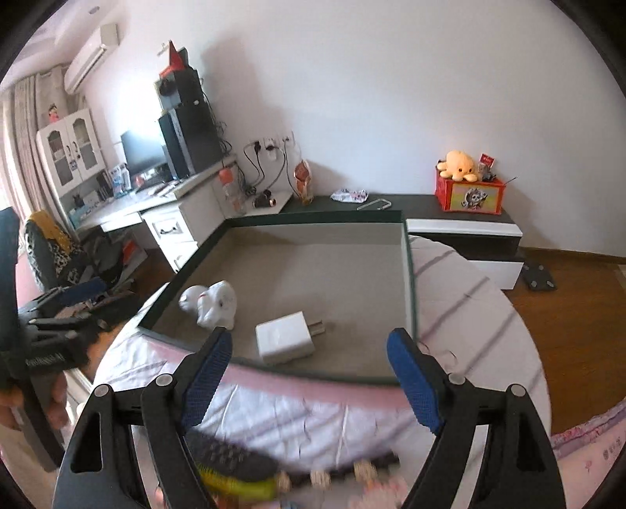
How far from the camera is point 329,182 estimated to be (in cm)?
124.4

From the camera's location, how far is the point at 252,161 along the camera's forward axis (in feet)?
4.09

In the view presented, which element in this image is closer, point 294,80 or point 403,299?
point 403,299

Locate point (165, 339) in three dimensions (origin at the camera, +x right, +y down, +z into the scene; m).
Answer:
(-0.137, 0.069, 0.196)

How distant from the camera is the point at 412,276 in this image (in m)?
0.20

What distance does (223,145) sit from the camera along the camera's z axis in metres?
1.22

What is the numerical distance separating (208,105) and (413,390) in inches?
57.13

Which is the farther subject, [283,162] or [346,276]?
[283,162]

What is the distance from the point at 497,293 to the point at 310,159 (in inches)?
45.50

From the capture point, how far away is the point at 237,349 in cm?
23.7

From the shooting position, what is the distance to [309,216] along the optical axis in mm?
337

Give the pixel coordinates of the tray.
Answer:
(407, 282)

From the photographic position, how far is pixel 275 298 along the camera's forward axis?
0.29 metres

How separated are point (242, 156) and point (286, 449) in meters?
1.39

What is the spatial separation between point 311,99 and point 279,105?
166 millimetres

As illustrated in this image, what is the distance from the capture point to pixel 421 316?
22.7 cm

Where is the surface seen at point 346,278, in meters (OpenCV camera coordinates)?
(0.046, 0.013, 0.293)

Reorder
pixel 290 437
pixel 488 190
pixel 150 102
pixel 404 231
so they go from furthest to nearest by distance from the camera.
pixel 150 102 > pixel 488 190 > pixel 404 231 > pixel 290 437
